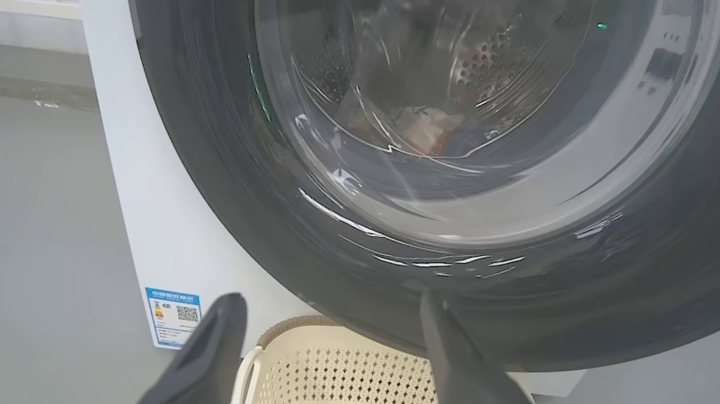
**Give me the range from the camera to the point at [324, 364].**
19.9 in.

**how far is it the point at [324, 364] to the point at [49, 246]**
19.8 in.

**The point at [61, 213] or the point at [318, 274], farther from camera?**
The point at [61, 213].

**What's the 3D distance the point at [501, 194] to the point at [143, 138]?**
12.9 in.

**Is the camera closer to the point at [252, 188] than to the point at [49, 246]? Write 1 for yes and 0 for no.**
1

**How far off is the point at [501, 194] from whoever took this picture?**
16.1 in.

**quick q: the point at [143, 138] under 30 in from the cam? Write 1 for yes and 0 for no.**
1

